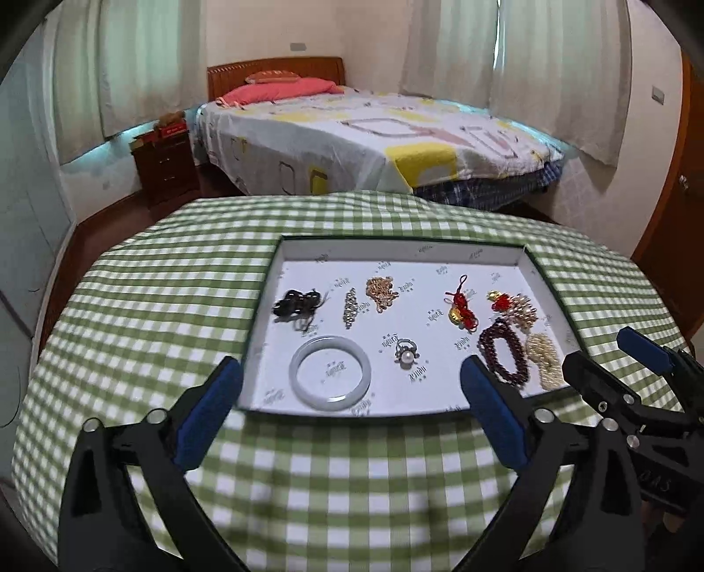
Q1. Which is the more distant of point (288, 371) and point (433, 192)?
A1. Point (433, 192).

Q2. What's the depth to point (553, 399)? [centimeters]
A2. Around 18.9 cm.

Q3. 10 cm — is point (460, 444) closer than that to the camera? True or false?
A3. False.

